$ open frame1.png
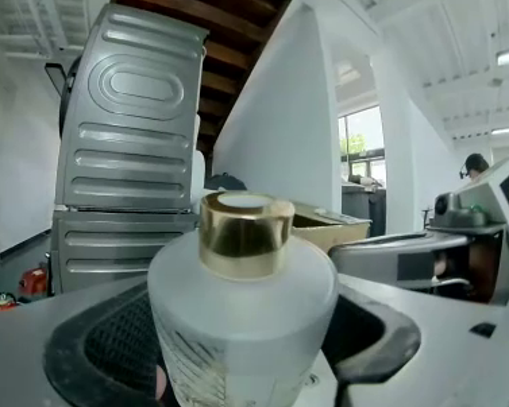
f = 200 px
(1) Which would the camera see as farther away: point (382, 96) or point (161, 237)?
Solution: point (382, 96)
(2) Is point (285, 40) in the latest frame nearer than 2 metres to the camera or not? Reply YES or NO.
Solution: YES
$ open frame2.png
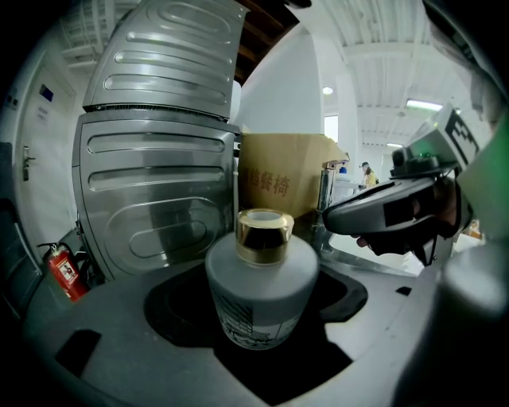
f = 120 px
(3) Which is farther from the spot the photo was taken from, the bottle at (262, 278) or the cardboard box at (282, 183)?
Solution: cardboard box
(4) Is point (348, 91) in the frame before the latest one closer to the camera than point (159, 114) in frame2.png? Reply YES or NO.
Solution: NO
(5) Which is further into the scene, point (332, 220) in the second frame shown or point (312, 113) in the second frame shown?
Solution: point (312, 113) in the second frame shown
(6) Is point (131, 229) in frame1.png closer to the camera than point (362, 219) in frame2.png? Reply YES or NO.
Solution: NO
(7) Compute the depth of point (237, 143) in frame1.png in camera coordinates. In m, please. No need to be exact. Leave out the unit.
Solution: 2.0
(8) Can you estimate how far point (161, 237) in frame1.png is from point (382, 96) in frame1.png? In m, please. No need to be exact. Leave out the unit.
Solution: 2.0
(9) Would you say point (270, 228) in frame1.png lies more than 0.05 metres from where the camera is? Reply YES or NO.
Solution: YES
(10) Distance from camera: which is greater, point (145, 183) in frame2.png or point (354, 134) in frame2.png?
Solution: point (354, 134) in frame2.png
